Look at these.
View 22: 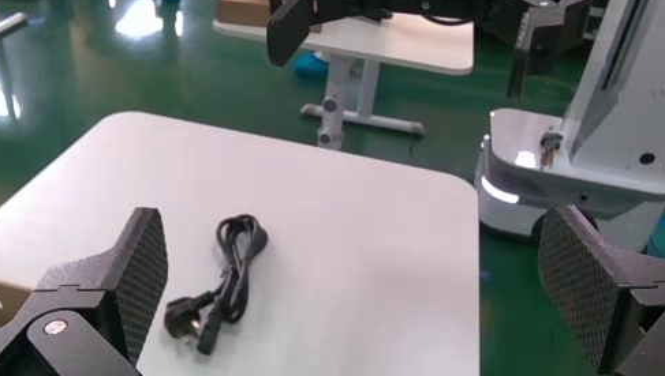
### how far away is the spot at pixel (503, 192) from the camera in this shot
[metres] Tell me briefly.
Approximately 1.77 m.

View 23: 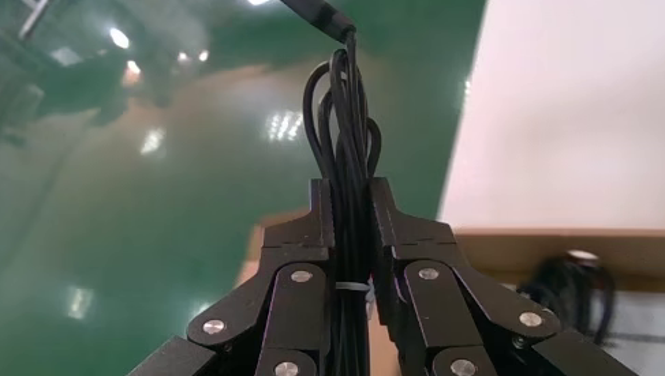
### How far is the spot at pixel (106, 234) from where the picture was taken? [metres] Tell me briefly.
The depth is 2.05 m.

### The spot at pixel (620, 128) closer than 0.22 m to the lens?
no

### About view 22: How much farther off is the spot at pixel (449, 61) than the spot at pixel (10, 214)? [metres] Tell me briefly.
About 0.56 m further away.

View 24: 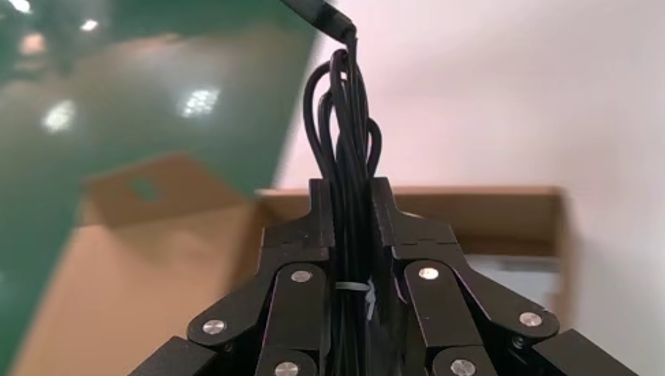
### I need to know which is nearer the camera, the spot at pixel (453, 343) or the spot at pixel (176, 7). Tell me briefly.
Pretty sure it's the spot at pixel (453, 343).

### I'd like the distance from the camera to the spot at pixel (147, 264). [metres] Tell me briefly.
The camera is 0.40 m from the spot at pixel (147, 264).

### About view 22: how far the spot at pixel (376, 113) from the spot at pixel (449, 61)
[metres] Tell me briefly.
That's roughly 1.25 m.

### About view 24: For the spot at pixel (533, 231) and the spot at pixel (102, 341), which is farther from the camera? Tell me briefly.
Looks like the spot at pixel (102, 341).

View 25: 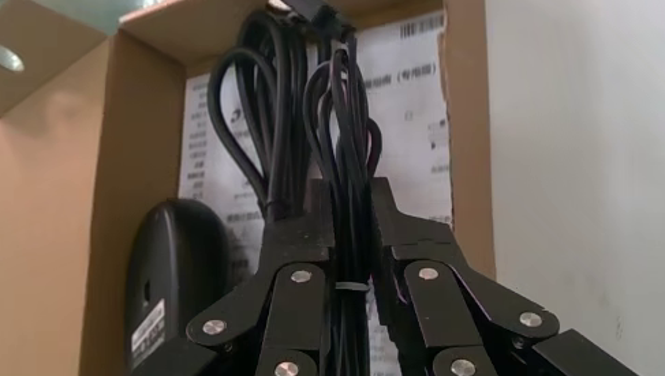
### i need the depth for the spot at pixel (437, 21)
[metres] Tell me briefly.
Its depth is about 0.26 m.

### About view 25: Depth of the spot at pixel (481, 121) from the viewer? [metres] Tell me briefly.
About 0.23 m.

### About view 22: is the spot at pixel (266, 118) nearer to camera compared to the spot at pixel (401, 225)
no

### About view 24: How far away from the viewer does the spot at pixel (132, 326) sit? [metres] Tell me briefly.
Looks like 0.38 m.

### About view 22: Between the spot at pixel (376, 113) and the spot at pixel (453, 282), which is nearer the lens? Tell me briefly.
The spot at pixel (453, 282) is nearer the lens.

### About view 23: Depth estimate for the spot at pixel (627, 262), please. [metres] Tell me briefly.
Maybe 0.34 m.

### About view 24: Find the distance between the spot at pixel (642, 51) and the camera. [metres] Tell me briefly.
About 0.34 m from the camera.

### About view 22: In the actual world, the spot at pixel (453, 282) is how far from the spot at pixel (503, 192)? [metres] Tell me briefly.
The distance is about 1.15 m.

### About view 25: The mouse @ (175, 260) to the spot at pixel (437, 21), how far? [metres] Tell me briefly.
Roughly 0.15 m in a straight line.

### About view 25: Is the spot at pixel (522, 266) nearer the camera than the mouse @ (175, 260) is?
yes

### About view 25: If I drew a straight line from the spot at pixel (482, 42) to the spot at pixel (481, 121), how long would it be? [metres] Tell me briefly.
Estimated: 0.03 m.

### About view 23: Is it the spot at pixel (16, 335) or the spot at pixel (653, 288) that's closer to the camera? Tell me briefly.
It's the spot at pixel (653, 288).

